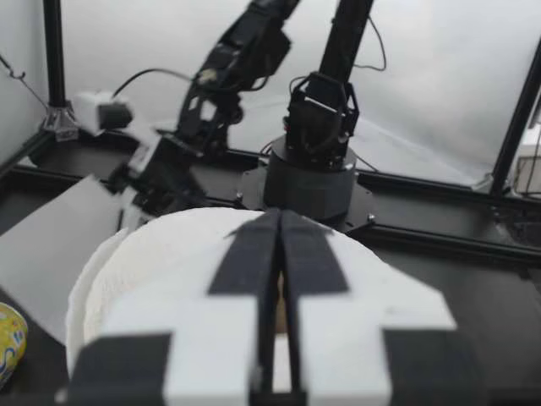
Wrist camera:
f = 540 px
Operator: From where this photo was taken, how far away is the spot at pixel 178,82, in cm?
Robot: about 76.8 cm
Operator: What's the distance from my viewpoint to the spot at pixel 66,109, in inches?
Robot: about 31.1 in
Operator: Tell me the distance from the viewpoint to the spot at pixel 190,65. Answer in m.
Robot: about 0.752 m
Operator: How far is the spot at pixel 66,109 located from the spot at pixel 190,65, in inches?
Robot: about 7.9 in
